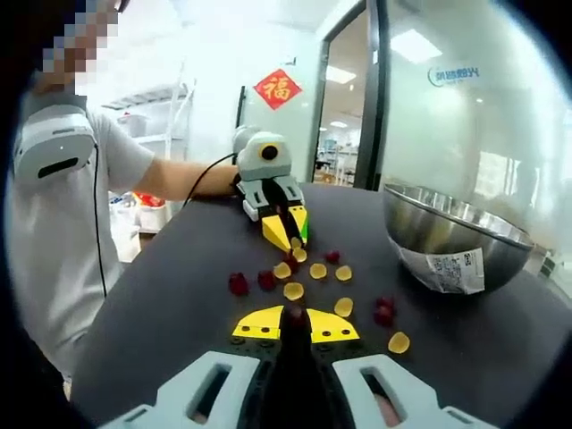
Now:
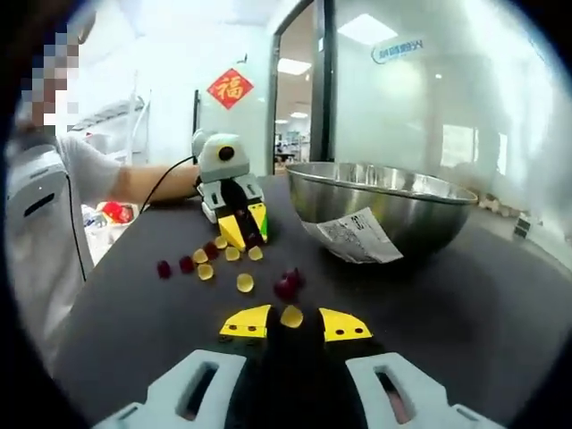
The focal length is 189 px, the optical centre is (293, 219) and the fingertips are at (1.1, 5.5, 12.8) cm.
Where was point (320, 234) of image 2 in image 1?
[422, 262]
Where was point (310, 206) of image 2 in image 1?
[410, 232]
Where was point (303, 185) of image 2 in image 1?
[406, 209]
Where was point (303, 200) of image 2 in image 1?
[403, 225]
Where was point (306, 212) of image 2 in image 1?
[403, 237]
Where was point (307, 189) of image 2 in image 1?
[410, 215]
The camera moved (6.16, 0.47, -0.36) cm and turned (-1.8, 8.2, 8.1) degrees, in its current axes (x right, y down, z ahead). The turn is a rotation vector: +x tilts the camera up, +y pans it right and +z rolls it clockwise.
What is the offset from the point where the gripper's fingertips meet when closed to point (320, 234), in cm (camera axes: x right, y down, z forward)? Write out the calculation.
Match in image 1: (422, 262)
Lens distortion: too large to triangulate
Depth ≈ 14.7 cm
Right of the camera = (x − centre x) × depth ÷ focal length = (320 − 293) × 14.7 ÷ 189 = 2.1 cm
Down from the camera = (y − centre y) × depth ÷ focal length = (234 − 219) × 14.7 ÷ 189 = 1.2 cm
From the fingertips = (right, down, depth) − fingertips = (2.1, 1.2, 14.7) − (1.1, 5.5, 12.8) = (1.0, -4.3, 1.9) cm
Is that point where the fingertips would close? no
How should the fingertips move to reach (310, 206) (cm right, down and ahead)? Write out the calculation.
Match in image 1: (410, 232)
Lens distortion: too large to triangulate
Depth ≈ 13.9 cm
Right of the camera = (x − centre x) × depth ÷ focal length = (310 − 293) × 13.9 ÷ 189 = 1.3 cm
Down from the camera = (y − centre y) × depth ÷ focal length = (206 − 219) × 13.9 ÷ 189 = -1.0 cm
From the fingertips = (right, down, depth) − fingertips = (1.3, -1.0, 13.9) − (1.1, 5.5, 12.8) = (0.2, -6.5, 1.1) cm
Is that point where the fingertips would close? no
